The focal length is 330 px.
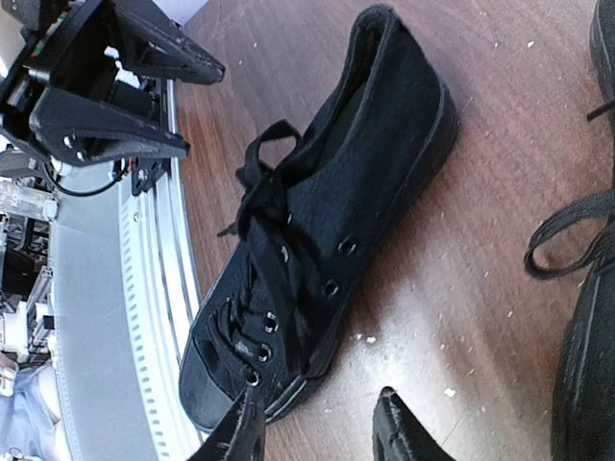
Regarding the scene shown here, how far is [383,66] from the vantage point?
11.7 cm

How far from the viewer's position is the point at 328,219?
5.13 inches

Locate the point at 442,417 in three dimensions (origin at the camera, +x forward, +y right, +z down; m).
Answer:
(0.135, 0.065, 0.094)

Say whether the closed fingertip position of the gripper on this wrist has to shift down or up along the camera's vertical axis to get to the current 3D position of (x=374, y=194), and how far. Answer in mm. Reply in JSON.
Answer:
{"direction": "up", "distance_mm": 68}

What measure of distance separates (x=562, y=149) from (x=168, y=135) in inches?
7.58

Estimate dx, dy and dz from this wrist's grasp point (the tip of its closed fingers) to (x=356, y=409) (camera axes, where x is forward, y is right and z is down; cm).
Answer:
(6.8, 2.3, 4.5)

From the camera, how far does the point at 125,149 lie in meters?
0.149

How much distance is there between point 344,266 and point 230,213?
13.5 cm

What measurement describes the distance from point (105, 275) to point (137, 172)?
145mm

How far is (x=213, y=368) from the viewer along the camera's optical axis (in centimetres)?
16.3

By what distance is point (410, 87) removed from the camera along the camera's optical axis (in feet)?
0.414

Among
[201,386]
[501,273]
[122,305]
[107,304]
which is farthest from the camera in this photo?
[107,304]

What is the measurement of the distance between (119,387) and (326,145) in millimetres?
357

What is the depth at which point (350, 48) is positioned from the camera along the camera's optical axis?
129 millimetres

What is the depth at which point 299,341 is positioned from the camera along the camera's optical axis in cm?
13.8

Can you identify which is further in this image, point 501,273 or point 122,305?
point 122,305

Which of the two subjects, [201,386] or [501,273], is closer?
[501,273]

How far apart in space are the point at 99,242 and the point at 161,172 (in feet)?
0.586

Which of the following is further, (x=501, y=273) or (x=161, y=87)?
(x=161, y=87)

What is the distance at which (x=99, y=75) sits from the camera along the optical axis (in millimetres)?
149

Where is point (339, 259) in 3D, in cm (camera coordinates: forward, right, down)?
(13.4, 1.1, 1.3)

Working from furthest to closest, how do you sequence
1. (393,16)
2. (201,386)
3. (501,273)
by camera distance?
(201,386) → (501,273) → (393,16)

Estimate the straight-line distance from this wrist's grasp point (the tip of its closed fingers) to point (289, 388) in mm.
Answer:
66

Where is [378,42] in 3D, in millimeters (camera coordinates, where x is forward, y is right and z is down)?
(122, 28, -79)

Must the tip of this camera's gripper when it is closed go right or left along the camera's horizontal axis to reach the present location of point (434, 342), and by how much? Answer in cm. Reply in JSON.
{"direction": "right", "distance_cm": 5.9}

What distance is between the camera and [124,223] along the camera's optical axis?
0.348 m

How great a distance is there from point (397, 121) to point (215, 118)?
208mm
